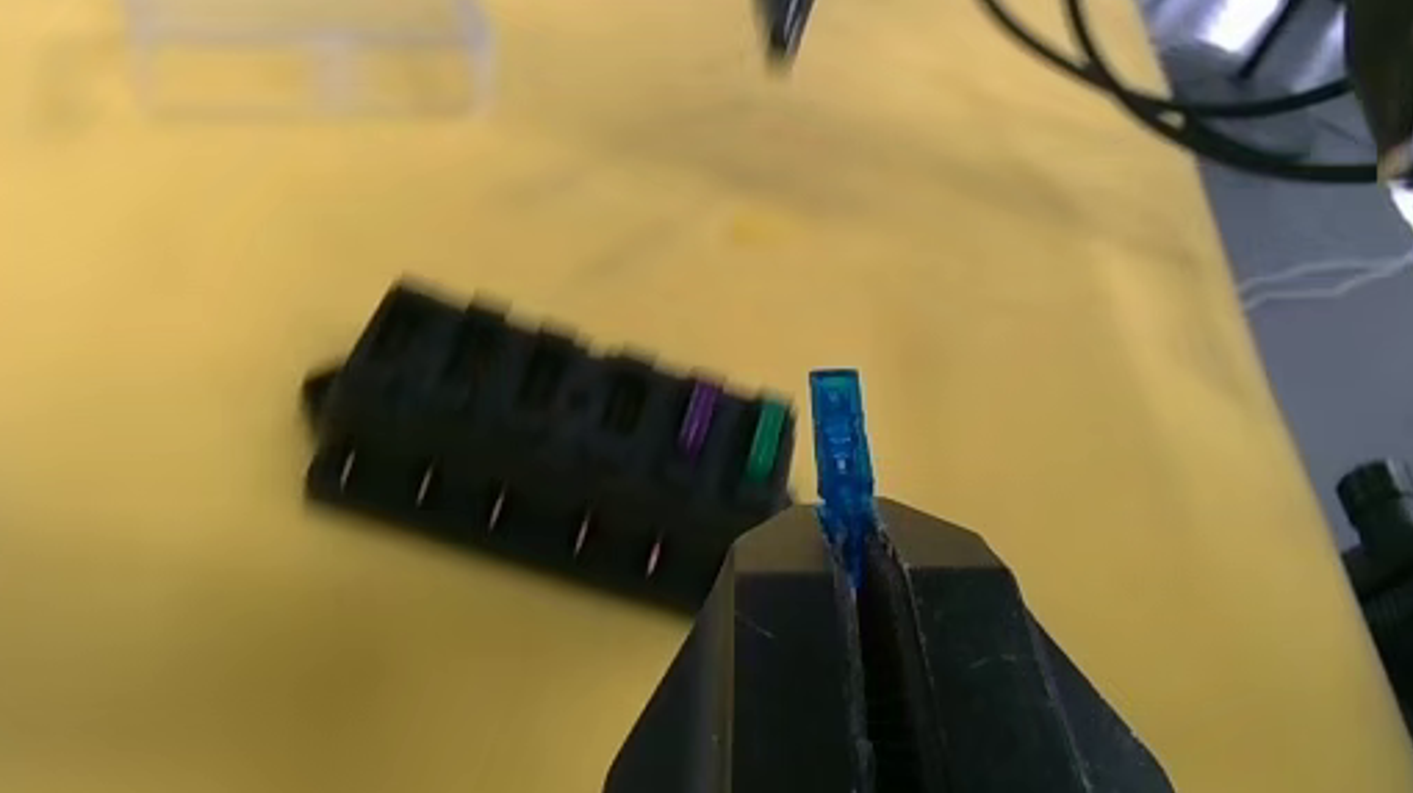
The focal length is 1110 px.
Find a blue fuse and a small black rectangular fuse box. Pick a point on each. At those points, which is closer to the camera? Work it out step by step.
Blue fuse: pixel (835, 397), depth ≈ 10.7 cm
Small black rectangular fuse box: pixel (477, 428), depth ≈ 21.7 cm
Depths: 10.7 < 21.7
Closer to the camera: blue fuse
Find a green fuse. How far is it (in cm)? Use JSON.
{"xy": [768, 433], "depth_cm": 23.5}
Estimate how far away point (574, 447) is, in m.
0.22
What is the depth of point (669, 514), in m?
0.22
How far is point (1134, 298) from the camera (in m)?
0.36
